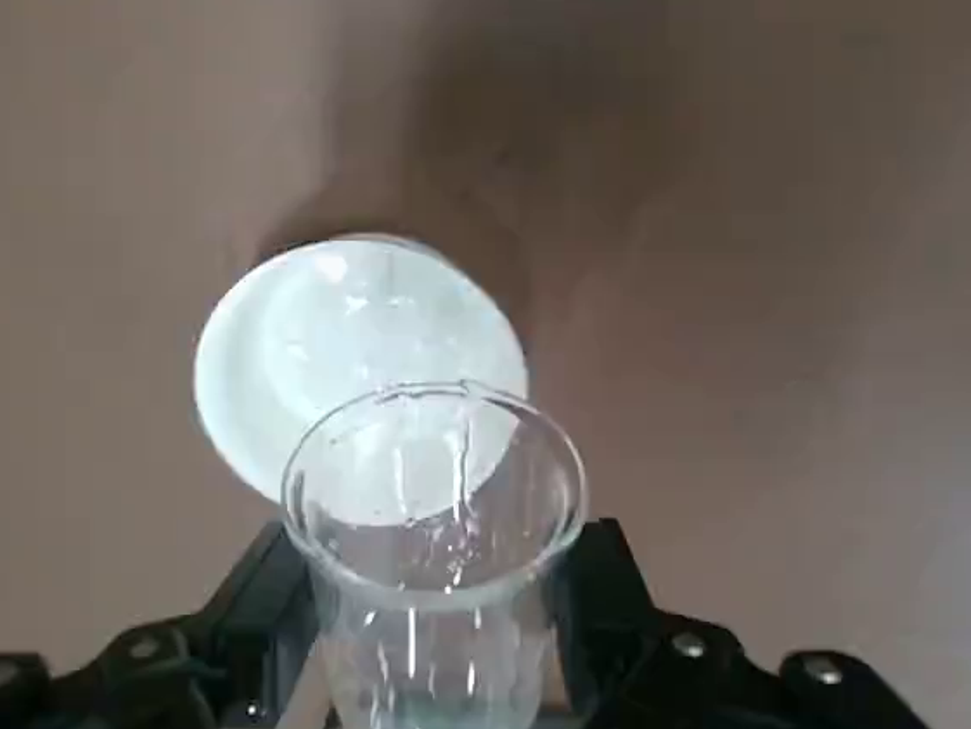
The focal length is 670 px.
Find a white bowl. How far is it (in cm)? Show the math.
Location: (340, 319)
Endpoints: (200, 411), (484, 291)
Size in pixels = sqrt((484 - 200)^2 + (411 - 291)^2) = 308 px
Real size: about 11.3 cm
Depth = focal length * real size / size in pixels = 670 * 11.3 / 308 = 24.6 cm
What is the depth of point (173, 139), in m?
0.243
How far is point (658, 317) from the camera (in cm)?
28.4
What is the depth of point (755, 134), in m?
0.252
